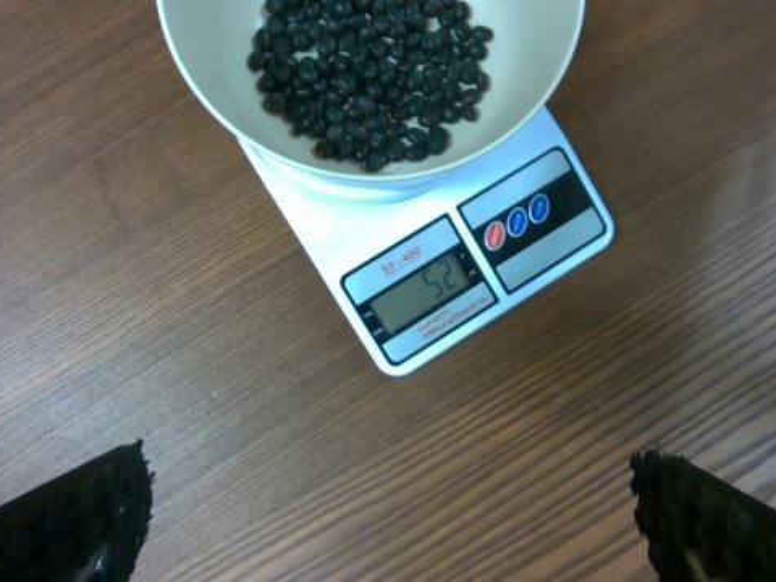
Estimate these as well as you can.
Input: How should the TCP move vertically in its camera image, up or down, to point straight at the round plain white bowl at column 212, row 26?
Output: Up
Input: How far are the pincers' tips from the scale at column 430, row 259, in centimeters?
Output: 19.1 cm
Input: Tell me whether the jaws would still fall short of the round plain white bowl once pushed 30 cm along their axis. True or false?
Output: False
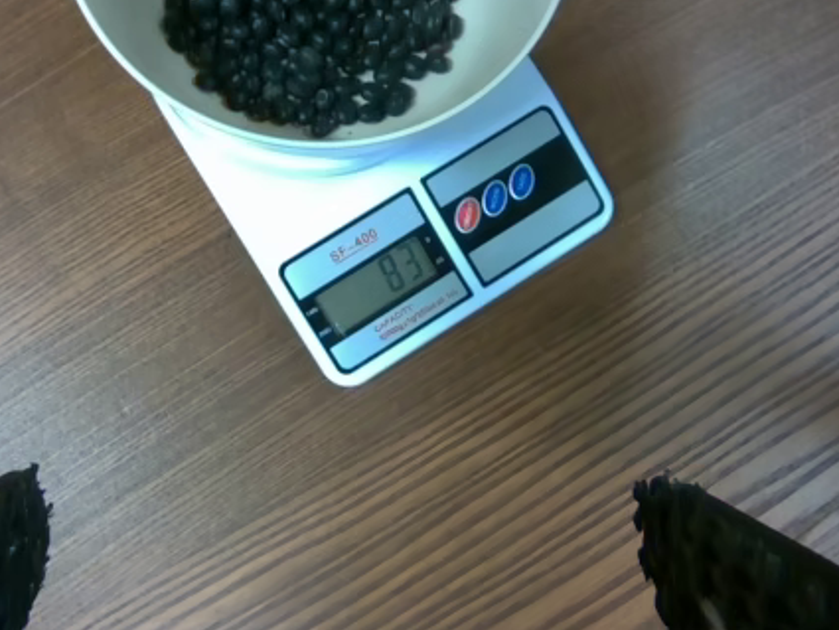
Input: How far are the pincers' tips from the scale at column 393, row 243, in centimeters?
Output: 19.1 cm
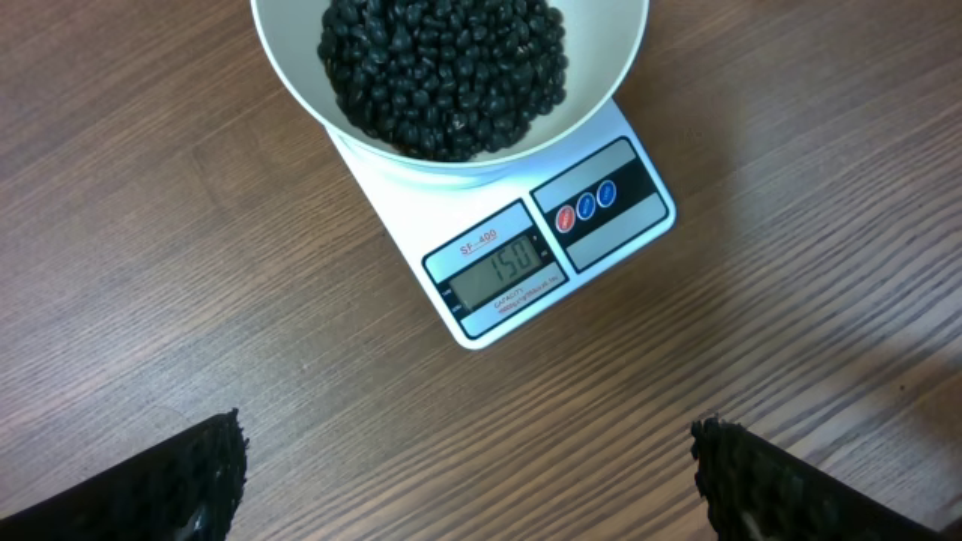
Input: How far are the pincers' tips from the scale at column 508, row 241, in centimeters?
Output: 19.1 cm
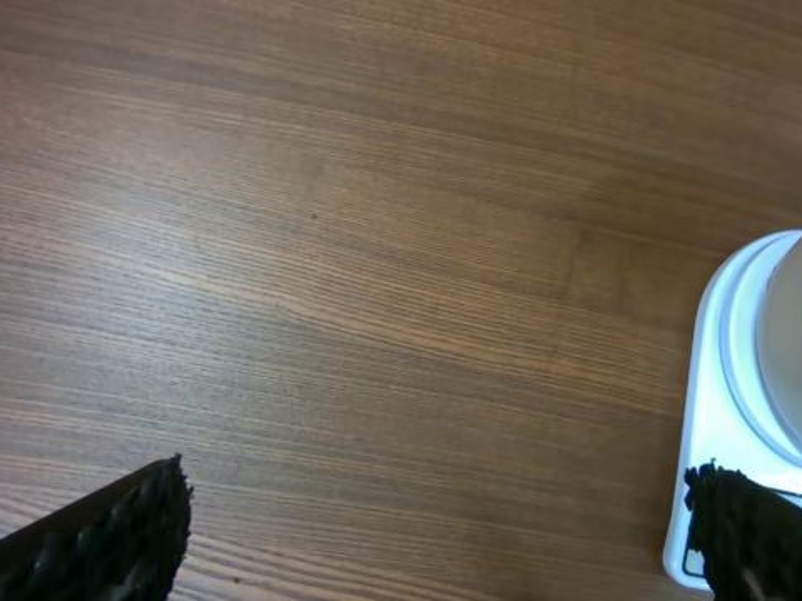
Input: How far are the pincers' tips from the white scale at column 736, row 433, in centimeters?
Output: 26.9 cm
